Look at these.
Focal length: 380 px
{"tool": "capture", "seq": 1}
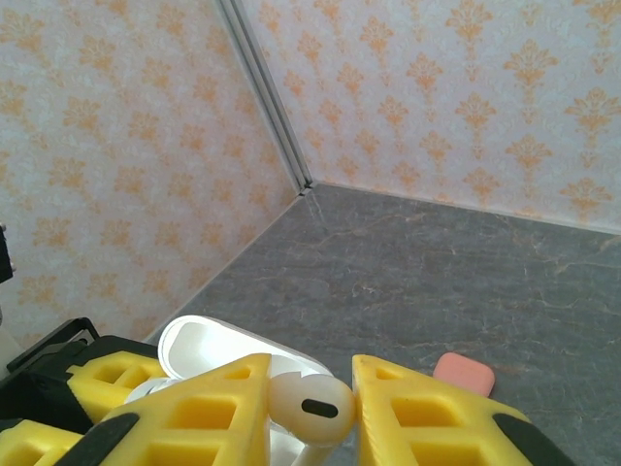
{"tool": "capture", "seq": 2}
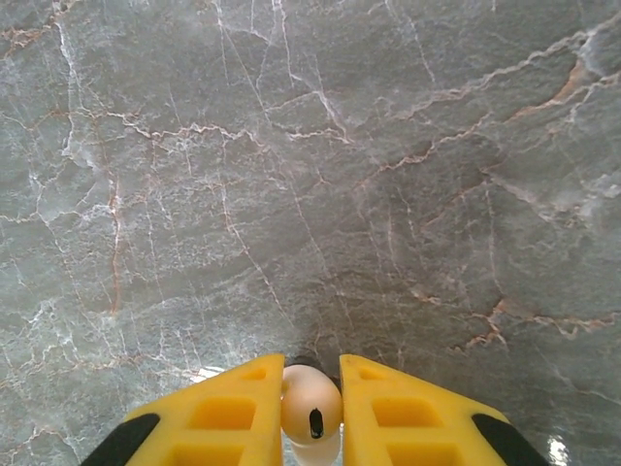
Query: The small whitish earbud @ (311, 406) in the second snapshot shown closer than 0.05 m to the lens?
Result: no
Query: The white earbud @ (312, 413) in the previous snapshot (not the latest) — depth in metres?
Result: around 0.079 m
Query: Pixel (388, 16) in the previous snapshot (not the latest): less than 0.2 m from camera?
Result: no
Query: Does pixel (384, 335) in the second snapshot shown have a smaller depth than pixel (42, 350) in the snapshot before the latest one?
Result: yes
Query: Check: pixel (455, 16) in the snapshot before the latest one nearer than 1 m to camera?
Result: yes
